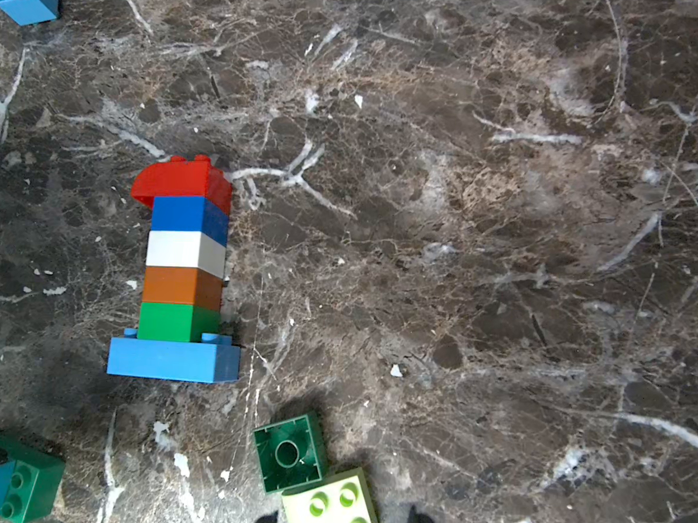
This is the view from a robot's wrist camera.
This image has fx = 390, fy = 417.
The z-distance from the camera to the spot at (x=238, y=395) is 23 centimetres.
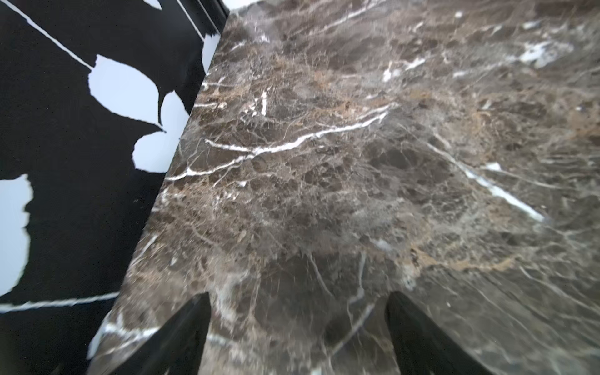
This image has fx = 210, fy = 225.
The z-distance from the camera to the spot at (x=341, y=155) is 21 centimetres.
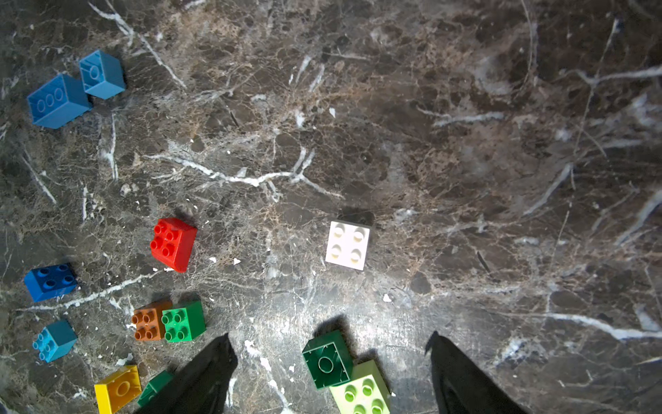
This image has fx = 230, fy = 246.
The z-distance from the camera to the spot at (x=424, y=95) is 18 centimetres.
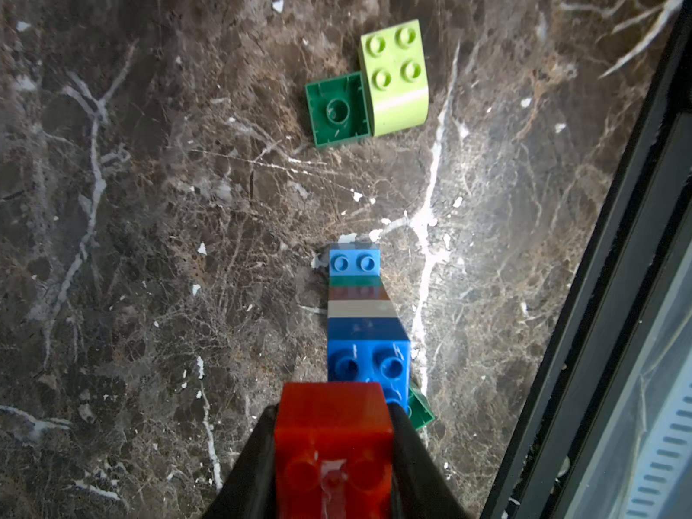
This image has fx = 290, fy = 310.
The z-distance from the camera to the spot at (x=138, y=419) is 22 centimetres.
